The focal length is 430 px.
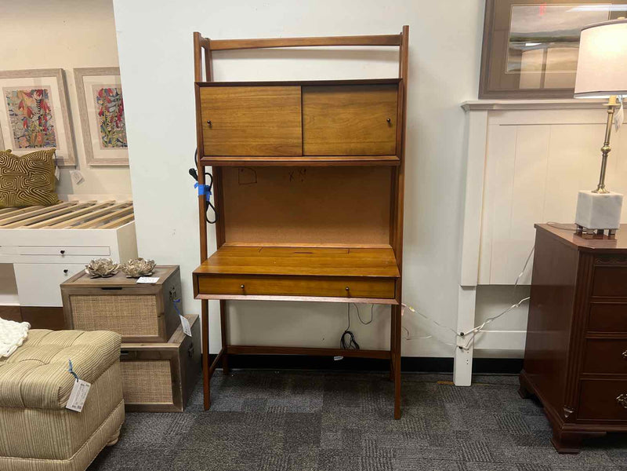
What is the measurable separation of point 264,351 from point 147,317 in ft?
2.09

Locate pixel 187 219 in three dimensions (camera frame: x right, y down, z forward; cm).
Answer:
(-65, -8, 223)

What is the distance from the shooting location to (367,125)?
1.76 metres

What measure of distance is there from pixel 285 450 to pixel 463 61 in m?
1.88

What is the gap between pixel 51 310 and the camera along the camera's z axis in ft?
7.80

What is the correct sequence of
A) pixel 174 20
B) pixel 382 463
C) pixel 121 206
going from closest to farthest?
pixel 382 463, pixel 174 20, pixel 121 206

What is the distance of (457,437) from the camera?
1.84 meters

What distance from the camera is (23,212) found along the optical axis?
278cm

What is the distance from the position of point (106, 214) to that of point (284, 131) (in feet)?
4.90

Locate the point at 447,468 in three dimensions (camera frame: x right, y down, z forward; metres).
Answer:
(0.52, 0.90, 1.67)

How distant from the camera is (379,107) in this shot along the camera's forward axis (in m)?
1.74

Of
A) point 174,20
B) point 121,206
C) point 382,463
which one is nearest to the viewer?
point 382,463

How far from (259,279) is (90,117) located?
2.20m

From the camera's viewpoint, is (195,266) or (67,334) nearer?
(67,334)

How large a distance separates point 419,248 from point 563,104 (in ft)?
2.98

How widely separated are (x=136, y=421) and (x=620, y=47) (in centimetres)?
247

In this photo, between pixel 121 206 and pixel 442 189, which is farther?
pixel 121 206

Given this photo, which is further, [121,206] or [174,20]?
[121,206]

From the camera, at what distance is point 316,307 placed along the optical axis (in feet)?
7.54

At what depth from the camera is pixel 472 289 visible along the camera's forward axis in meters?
2.13

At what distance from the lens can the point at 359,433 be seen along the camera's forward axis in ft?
6.14

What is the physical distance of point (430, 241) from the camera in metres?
2.17

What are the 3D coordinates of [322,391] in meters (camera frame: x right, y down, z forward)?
(0.05, 0.79, 2.19)
